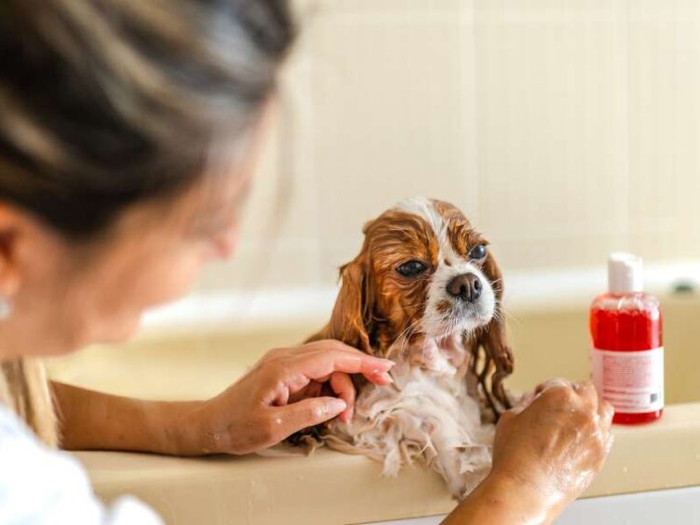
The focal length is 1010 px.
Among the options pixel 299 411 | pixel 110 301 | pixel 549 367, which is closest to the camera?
pixel 110 301

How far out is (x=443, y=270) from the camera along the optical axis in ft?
2.72

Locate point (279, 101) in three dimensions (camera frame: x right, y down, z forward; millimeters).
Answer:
(-42, -96, 598)

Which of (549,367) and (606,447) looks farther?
(549,367)

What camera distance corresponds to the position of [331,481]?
0.84 metres

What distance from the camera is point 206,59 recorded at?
0.52 metres

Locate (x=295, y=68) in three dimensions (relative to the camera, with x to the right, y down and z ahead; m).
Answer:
(-0.08, -0.29, 1.51)

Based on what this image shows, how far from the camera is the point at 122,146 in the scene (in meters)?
0.51

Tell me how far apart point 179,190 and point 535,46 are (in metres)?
1.18

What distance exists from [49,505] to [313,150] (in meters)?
1.09

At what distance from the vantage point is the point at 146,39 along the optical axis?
504mm

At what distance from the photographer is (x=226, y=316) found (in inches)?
59.1

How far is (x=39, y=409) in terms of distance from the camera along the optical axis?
0.75 meters

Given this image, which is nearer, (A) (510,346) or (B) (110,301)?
(B) (110,301)

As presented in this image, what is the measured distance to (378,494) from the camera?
2.78ft

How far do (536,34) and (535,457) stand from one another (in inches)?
38.6

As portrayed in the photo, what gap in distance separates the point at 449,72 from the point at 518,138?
0.16 m

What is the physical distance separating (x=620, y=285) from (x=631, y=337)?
0.05m

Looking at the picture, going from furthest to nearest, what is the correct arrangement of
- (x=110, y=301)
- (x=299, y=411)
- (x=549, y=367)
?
(x=549, y=367) → (x=299, y=411) → (x=110, y=301)

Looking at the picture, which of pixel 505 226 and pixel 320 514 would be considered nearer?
pixel 320 514

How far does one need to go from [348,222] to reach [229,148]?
1045 mm

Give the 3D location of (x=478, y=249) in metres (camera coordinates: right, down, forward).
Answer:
(0.11, -0.01, 0.85)

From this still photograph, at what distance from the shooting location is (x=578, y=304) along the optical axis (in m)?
1.59
